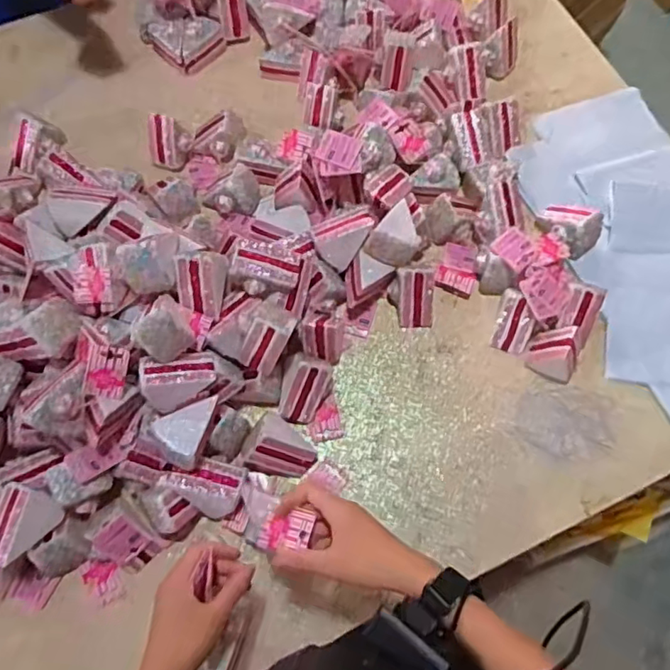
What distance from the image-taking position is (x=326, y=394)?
2.559ft

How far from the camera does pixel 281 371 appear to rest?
0.763 metres

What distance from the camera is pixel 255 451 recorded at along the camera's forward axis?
706 mm

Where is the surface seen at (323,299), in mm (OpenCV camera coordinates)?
(-15, -50, 780)

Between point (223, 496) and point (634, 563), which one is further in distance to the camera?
point (634, 563)

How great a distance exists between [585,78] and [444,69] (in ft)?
0.803

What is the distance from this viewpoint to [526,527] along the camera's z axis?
730 millimetres

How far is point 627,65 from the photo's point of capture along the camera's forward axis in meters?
1.966

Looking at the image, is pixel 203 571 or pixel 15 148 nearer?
pixel 203 571

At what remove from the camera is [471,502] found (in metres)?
0.742

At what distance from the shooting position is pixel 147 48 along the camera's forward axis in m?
0.988

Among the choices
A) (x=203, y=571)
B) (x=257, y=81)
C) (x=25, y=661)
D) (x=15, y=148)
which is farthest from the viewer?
(x=257, y=81)

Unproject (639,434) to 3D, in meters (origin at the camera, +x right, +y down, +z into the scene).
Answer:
(0.416, 0.135, 0.769)

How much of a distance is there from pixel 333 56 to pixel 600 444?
69.7 centimetres

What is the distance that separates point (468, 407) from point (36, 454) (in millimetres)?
585

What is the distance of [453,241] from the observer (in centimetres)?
84.5

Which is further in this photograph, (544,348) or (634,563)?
(634,563)

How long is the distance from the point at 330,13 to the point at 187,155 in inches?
13.62

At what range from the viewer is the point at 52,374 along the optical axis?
2.301 ft

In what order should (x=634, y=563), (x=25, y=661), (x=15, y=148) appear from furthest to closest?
(x=634, y=563), (x=15, y=148), (x=25, y=661)

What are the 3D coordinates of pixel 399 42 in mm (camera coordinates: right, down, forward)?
(102, -464, 896)

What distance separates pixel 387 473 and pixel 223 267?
344 mm

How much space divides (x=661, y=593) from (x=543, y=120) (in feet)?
3.718
